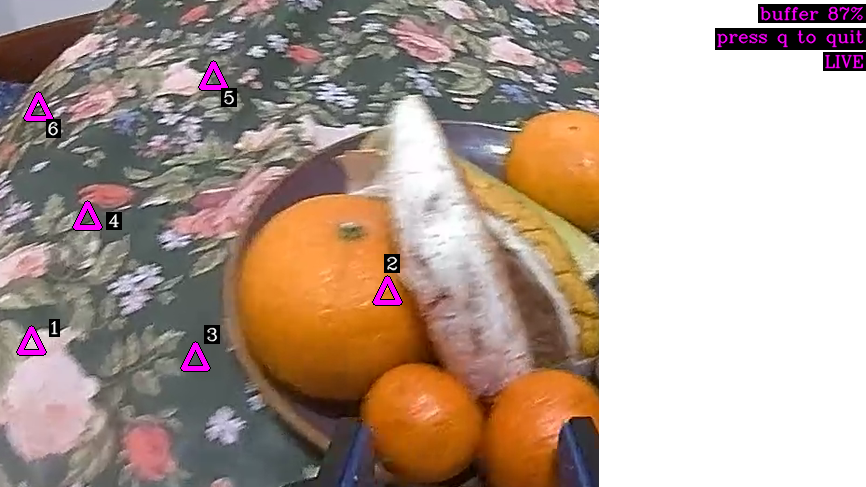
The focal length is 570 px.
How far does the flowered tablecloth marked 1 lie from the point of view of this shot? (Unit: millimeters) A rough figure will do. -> ~199 millimeters.
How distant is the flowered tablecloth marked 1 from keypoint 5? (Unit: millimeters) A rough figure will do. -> ~249 millimeters.
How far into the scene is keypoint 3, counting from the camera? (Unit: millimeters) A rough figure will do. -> ~198 millimeters.
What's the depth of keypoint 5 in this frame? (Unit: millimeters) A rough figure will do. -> ~395 millimeters.
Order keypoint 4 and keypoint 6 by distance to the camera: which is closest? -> Keypoint 4.
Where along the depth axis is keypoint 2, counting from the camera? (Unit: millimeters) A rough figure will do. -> ~154 millimeters.
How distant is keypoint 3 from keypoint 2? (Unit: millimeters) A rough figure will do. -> ~80 millimeters.
